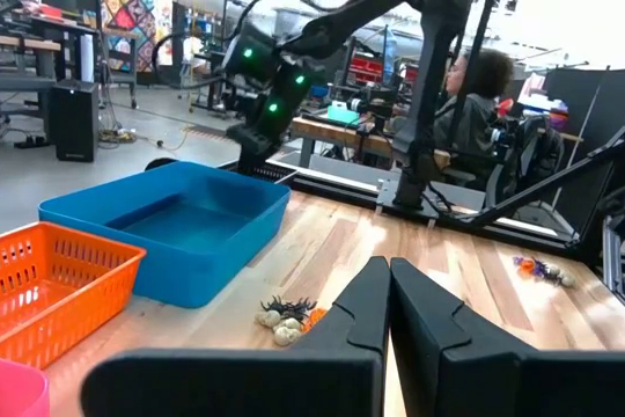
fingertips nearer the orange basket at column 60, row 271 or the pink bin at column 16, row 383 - the pink bin
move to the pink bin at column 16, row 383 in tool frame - 19.2 cm to the left, 9.9 cm down, 5.8 cm forward
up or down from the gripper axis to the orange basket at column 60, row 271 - down
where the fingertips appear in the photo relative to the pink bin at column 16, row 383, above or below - above
